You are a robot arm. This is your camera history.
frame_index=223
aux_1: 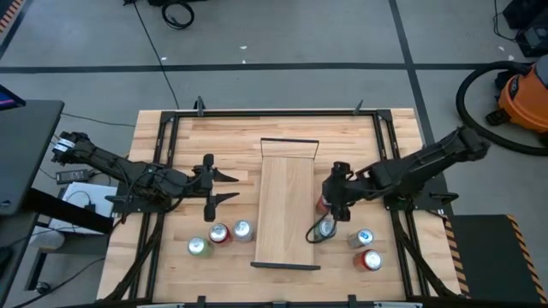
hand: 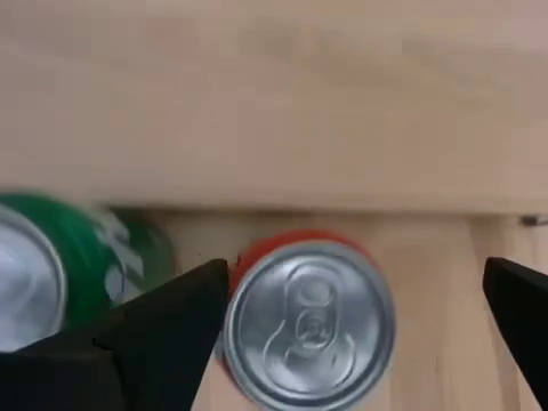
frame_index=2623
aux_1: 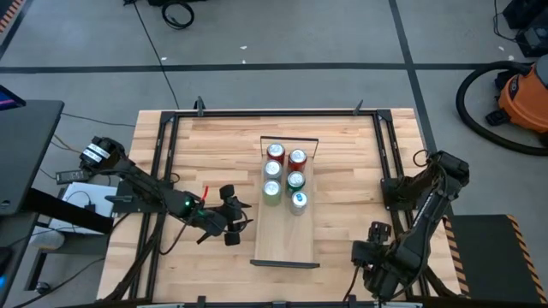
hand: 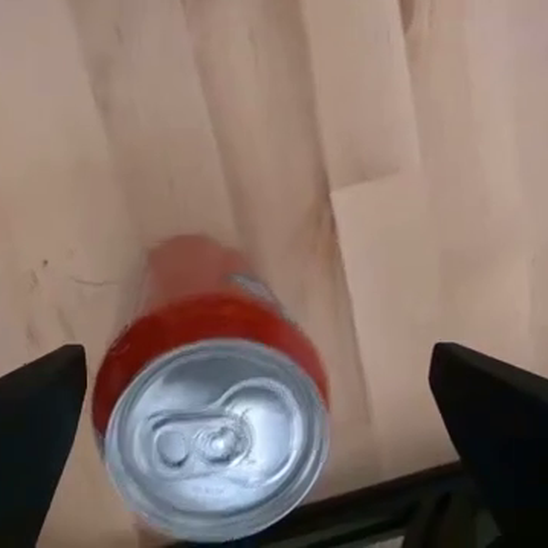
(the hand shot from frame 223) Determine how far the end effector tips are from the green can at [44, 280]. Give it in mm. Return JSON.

{"result_mm": 93}

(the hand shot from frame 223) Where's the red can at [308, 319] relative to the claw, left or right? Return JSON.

{"result": "left"}

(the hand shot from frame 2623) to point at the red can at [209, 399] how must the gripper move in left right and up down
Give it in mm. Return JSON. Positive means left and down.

{"left_mm": 12, "down_mm": 14}

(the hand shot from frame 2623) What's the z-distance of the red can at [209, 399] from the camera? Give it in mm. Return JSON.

{"result_mm": 119}

